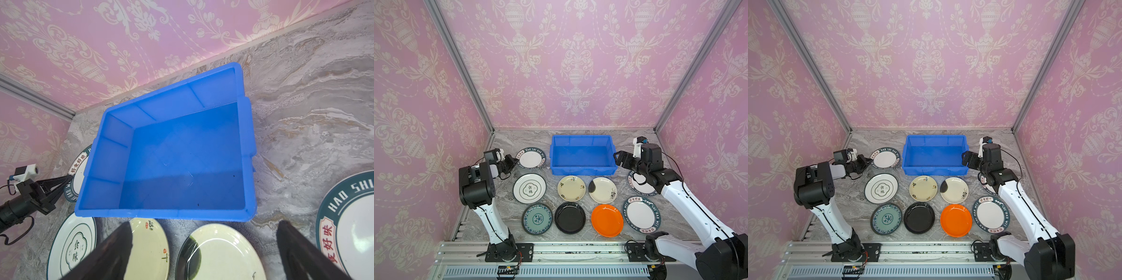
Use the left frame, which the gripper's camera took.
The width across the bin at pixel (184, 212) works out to 24 cm.
